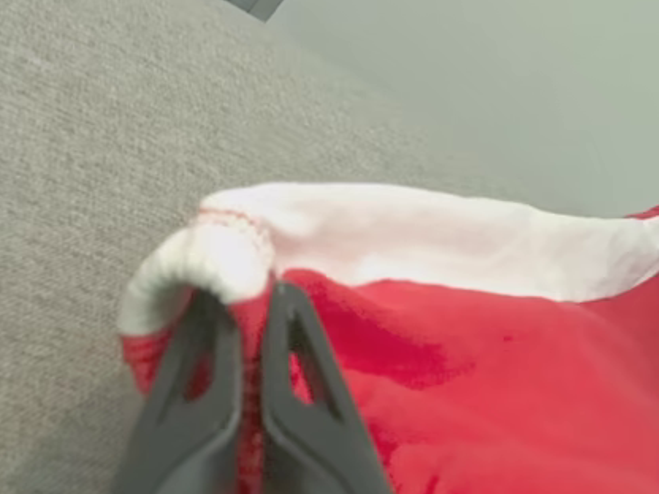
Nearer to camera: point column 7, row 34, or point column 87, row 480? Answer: point column 87, row 480
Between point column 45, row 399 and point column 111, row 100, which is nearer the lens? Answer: point column 45, row 399
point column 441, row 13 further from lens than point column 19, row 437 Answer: Yes
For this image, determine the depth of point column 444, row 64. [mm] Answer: 715
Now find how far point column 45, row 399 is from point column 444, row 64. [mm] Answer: 632
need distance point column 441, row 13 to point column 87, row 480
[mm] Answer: 612
